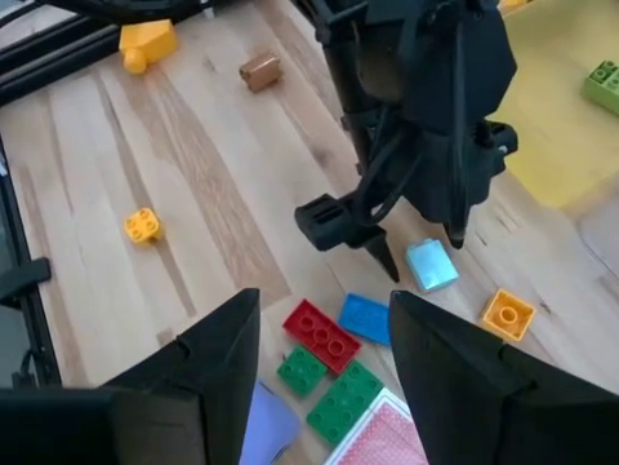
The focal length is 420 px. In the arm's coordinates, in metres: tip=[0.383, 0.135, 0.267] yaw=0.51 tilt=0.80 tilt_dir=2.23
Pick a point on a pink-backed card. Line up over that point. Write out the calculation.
Pink-backed card: pixel (382, 443)
Where the gripper would land: (347, 385)
Offset right in the picture: about 0.025 m
Offset up in the picture: about -0.044 m
Picture right, in the arm's axes = (cos(yaw), sin(yaw)) = (cos(0.51), sin(0.51)) = (0.873, 0.488)
Picture up, in the arm's axes = (-sin(yaw), cos(yaw)) = (-0.488, 0.873)
Move = offset right * picture right + offset up * picture up = 0.025 * (0.873, 0.488) + (-0.044) * (-0.488, 0.873) = (0.043, -0.026) m
New position = tip + move = (0.383, 0.135) + (0.043, -0.026) = (0.426, 0.109) m
Length of the move = sqrt(0.043^2 + (-0.026)^2) = 0.050 m
Lined up before moving (within 0.02 m)? 0.050 >= 0.02, so no
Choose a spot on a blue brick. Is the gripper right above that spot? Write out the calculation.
Blue brick: pixel (365, 315)
Where the gripper would land: (347, 385)
Offset right in the picture: about 0.019 m
Offset up in the picture: about 0.058 m
Picture right, in the arm's axes = (cos(yaw), sin(yaw)) = (cos(0.51), sin(0.51)) = (0.873, 0.488)
Picture up, in the arm's axes = (-sin(yaw), cos(yaw)) = (-0.488, 0.873)
Move = offset right * picture right + offset up * picture up = 0.019 * (0.873, 0.488) + 0.058 * (-0.488, 0.873) = (-0.012, 0.060) m
New position = tip + move = (0.383, 0.135) + (-0.012, 0.060) = (0.371, 0.195) m
Length of the move = sqrt((-0.012)^2 + 0.060^2) = 0.061 m
Lined up (within 0.02 m)? 0.061 >= 0.02, so no
